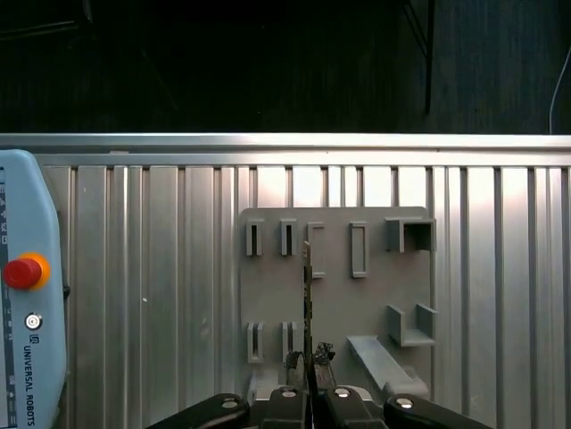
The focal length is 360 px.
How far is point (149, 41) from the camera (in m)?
1.206
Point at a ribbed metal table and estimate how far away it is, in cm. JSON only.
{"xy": [161, 269], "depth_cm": 38.6}
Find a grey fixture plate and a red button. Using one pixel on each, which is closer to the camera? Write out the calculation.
Grey fixture plate: at (335, 296), depth ≈ 38.3 cm
Red button: at (21, 273), depth ≈ 32.8 cm
Depths: 32.8 < 38.3
Closer to the camera: red button
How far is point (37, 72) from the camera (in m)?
1.201
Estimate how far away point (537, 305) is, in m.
0.395
